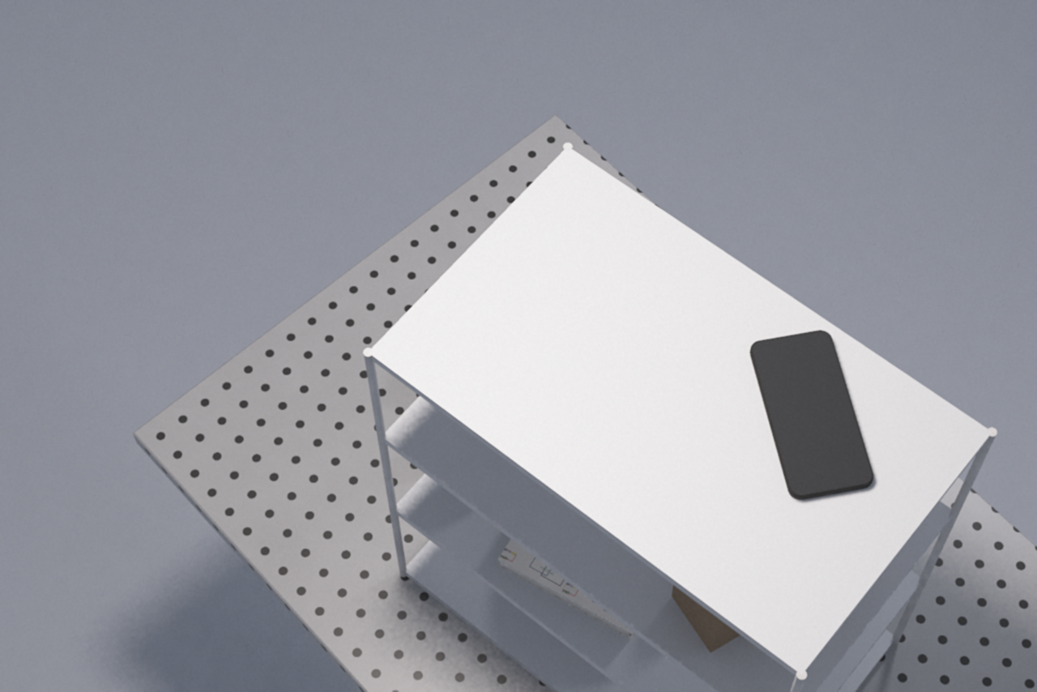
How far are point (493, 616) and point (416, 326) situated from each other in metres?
0.51

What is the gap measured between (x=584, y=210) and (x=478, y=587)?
53.7 centimetres

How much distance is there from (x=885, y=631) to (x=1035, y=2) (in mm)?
1876

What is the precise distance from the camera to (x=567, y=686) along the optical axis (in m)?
2.07

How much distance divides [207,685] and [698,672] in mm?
1448

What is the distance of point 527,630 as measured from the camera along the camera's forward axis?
82.76 inches

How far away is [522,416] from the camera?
1.67 meters

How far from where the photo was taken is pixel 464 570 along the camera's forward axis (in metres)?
2.13

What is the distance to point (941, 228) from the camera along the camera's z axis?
339.1cm

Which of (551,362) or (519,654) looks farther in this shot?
(519,654)

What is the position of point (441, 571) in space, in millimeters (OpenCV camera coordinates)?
(-83, 245, 2135)

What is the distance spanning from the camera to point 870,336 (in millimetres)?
3291

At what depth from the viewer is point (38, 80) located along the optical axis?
11.667 ft

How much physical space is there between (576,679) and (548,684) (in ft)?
0.10

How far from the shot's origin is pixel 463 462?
1829 mm

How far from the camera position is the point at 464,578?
213.1 cm

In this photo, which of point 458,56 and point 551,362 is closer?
point 551,362

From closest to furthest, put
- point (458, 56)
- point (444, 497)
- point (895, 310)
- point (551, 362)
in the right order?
point (551, 362), point (444, 497), point (895, 310), point (458, 56)

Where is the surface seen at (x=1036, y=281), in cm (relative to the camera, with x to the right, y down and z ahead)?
(88.0, -10.9, 333.9)

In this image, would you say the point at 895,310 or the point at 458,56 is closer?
the point at 895,310

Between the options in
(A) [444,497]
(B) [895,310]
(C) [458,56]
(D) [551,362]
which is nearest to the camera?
(D) [551,362]

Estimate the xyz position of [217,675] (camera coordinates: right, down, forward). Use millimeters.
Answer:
(-462, 506, 3019)

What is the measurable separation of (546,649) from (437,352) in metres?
0.52
